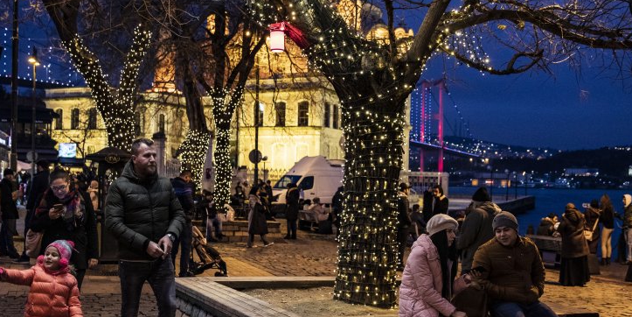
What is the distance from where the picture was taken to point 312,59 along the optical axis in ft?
29.2

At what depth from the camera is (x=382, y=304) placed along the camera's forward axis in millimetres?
8405

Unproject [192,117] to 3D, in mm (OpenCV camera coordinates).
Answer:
(-4051, -1336, 26053)

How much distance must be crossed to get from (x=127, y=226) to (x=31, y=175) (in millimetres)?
30581

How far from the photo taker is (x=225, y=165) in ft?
84.8

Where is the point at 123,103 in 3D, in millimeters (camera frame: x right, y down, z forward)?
(-4309, -1224, 17773)

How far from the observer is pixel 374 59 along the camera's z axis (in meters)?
8.51

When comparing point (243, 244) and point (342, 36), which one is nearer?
point (342, 36)

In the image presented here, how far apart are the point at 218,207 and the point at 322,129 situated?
53669mm

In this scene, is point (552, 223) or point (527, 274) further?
point (552, 223)

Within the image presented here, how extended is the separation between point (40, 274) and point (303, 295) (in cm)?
357

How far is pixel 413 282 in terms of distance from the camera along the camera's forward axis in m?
6.39

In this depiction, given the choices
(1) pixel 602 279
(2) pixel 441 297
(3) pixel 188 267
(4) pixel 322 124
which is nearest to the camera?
(2) pixel 441 297

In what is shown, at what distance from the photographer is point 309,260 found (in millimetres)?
17841

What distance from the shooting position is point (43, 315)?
624 cm

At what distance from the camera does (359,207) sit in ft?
28.0

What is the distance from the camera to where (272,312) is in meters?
6.67

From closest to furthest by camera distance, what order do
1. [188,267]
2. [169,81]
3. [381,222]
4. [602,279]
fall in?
1. [381,222]
2. [188,267]
3. [602,279]
4. [169,81]

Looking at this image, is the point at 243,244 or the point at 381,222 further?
the point at 243,244

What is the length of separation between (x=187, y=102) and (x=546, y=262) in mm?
12814

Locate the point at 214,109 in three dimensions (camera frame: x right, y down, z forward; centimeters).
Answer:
(-322, -157, 2519)

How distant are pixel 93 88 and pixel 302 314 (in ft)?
36.1

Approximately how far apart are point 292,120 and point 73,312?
7338 cm
